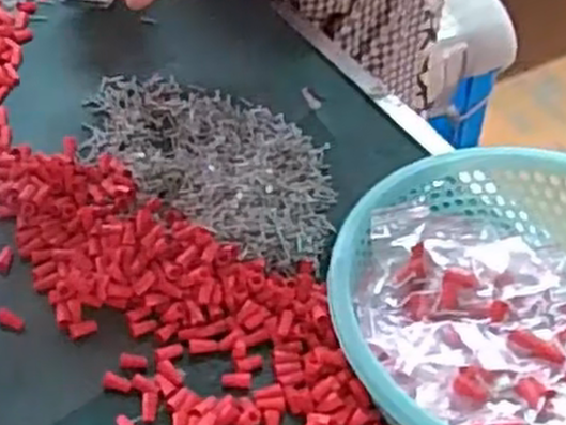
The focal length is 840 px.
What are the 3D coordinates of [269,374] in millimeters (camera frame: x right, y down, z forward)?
(-12, 128, 670)

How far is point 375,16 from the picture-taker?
3.348 ft

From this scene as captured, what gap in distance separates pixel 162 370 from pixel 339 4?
503mm

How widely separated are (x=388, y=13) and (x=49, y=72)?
399 millimetres

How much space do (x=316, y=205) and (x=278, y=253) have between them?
81 mm

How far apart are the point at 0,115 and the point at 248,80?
25.6cm

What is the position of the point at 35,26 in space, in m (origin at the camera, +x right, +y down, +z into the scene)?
(-0.273, -0.207, 0.917)

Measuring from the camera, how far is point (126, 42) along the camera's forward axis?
919 mm

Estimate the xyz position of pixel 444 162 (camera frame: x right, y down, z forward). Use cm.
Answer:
(12.2, -3.8, 70.6)

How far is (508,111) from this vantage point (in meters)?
1.952

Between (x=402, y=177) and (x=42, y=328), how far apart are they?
12.34 inches

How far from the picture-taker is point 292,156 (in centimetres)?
82.2

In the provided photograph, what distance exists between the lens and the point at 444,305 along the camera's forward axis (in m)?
0.648

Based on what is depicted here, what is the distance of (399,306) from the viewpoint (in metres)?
0.647

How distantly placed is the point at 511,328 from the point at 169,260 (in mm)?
265

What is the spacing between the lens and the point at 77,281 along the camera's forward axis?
27.52 inches

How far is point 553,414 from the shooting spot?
0.589 meters

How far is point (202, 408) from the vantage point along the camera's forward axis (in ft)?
2.079
